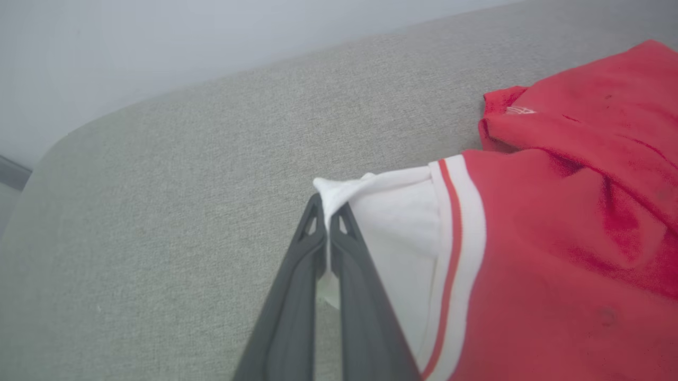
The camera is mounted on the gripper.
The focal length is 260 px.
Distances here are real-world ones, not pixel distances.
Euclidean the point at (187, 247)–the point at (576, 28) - 461 millimeters.
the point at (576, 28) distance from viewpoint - 274 millimeters.
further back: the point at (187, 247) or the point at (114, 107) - The point at (114, 107).
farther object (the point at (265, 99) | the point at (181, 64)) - The point at (181, 64).
